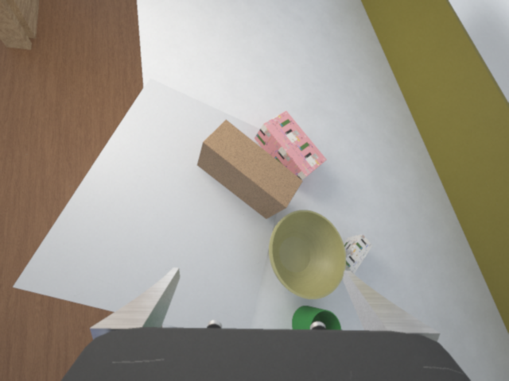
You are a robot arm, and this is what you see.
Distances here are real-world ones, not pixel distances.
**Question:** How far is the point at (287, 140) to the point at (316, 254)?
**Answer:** 26.5 centimeters.

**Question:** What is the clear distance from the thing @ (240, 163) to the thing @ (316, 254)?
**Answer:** 1.4 centimeters.

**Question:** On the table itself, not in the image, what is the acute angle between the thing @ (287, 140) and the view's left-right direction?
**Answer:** 49 degrees.

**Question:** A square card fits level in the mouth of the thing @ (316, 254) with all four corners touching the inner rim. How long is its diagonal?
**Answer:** 16.1 centimeters.

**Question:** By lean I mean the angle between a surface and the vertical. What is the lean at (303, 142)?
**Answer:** 90 degrees.

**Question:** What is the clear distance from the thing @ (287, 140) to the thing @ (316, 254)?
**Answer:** 7.8 centimeters.

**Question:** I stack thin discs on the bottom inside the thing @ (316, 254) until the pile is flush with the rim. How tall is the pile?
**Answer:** 6.1 centimeters.

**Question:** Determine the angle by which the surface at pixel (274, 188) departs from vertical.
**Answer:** 90 degrees.

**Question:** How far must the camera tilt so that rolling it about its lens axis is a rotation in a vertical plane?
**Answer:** 63 degrees.

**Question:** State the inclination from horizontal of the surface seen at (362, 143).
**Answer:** 0 degrees.

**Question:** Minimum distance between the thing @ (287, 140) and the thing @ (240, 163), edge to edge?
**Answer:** 4.4 centimeters.

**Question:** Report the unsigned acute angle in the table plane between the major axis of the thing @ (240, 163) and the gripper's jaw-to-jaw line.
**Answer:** 33 degrees.

